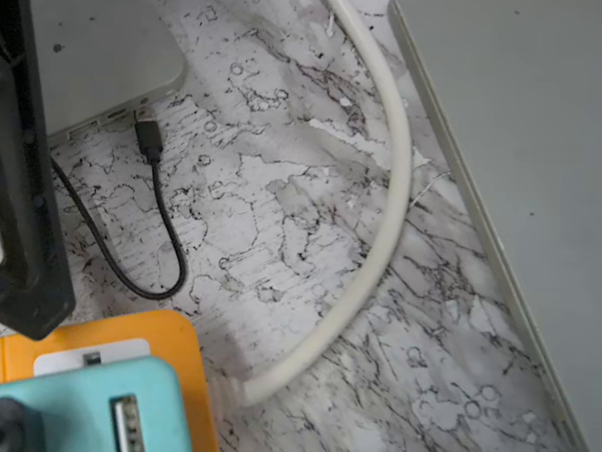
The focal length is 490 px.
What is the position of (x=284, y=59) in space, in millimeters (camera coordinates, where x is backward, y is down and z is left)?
(-235, -69, 10)

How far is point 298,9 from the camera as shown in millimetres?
250

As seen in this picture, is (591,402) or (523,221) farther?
(523,221)

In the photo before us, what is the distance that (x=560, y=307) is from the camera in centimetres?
20.3

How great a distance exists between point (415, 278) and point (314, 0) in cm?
13.3

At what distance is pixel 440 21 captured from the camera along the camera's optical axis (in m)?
0.245

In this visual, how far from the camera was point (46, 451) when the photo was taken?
0.255 feet

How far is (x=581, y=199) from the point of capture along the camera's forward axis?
8.87 inches

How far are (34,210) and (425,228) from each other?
15.2cm

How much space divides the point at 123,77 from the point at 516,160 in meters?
0.156

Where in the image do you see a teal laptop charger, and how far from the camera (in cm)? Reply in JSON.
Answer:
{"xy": [86, 447], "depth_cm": 8.0}

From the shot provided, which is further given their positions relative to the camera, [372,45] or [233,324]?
[372,45]

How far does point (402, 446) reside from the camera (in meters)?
0.178

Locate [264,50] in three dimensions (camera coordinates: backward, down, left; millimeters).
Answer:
(-235, -73, 19)

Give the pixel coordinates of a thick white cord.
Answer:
(398, 167)

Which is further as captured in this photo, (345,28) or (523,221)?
(345,28)

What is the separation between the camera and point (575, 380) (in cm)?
19.1

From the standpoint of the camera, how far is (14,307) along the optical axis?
10.5 cm

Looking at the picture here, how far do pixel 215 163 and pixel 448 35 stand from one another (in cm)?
11.1
